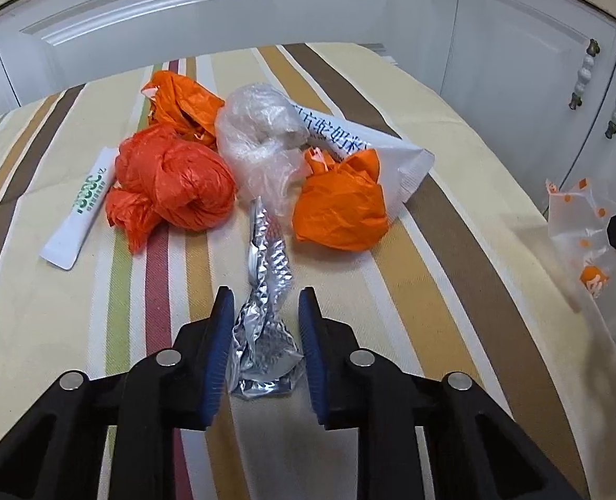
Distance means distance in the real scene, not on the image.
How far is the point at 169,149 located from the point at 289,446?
134 mm

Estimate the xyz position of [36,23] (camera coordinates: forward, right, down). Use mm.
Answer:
(246, -379, -318)

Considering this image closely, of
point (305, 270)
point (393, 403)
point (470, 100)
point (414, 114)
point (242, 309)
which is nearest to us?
point (393, 403)

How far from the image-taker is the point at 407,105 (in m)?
0.245

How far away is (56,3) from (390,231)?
0.511 m

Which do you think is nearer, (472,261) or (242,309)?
(242,309)

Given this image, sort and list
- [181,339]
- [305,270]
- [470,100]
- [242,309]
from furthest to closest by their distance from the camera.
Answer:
[470,100]
[305,270]
[242,309]
[181,339]

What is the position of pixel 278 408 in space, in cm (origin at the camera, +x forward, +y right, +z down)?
(11.0, -1.0, 6.0)

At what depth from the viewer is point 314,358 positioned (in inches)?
3.58

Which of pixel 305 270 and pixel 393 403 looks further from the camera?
pixel 305 270

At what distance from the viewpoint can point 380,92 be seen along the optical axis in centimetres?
25.9

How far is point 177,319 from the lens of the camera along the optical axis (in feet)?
0.425

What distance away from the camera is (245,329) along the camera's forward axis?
0.120 metres

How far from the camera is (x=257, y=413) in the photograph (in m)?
0.109

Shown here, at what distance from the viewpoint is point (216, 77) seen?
27.6 cm

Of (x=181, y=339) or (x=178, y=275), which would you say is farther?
(x=178, y=275)

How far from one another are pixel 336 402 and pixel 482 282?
0.110 meters

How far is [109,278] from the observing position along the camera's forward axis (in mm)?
139

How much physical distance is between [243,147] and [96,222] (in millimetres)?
98

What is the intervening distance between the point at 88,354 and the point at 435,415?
13.6cm

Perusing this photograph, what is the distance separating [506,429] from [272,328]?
0.089 meters

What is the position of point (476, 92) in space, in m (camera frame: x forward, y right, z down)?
(0.524, 0.346, -0.297)

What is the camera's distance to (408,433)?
0.192 ft
